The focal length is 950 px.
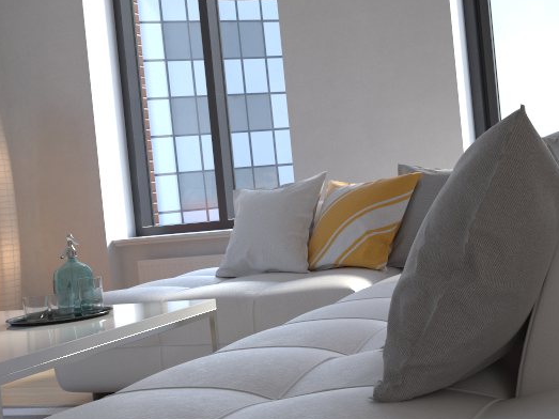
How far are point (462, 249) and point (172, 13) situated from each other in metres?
5.13

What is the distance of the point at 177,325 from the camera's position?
9.70ft

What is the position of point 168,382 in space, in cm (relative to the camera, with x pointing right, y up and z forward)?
(-21, -33, 185)

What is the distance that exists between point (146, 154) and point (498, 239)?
5164 mm

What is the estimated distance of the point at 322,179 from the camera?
14.1 feet

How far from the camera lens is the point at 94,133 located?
5978mm

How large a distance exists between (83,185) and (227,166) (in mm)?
900

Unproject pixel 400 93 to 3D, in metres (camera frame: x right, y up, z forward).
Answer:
(0.66, 0.64, 5.18)

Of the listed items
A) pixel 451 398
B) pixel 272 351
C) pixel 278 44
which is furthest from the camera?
pixel 278 44

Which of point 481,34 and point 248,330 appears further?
point 481,34

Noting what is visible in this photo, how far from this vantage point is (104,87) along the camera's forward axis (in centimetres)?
610

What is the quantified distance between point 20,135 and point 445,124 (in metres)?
2.79

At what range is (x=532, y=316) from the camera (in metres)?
1.54

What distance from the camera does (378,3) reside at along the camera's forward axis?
5202 millimetres

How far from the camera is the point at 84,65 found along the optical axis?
19.6 feet

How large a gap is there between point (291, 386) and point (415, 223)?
7.53 feet

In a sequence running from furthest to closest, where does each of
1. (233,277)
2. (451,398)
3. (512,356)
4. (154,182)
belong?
(154,182), (233,277), (512,356), (451,398)

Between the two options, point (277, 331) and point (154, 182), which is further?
point (154, 182)

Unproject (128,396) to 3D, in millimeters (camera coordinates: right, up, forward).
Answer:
(-272, -338, 1738)

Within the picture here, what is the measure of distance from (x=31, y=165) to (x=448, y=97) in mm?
2749

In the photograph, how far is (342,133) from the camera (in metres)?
5.32

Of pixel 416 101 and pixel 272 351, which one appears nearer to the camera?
pixel 272 351

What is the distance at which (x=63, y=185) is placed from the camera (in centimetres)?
609
